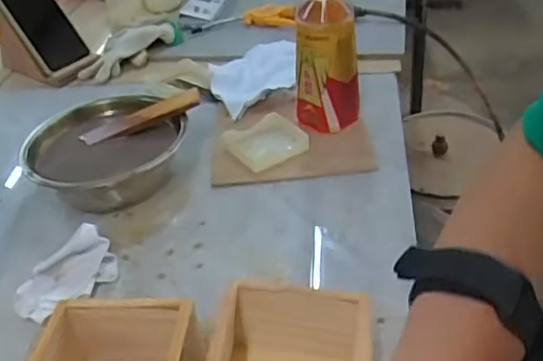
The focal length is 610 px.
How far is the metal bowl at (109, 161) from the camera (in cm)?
67.4
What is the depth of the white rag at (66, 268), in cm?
54.5
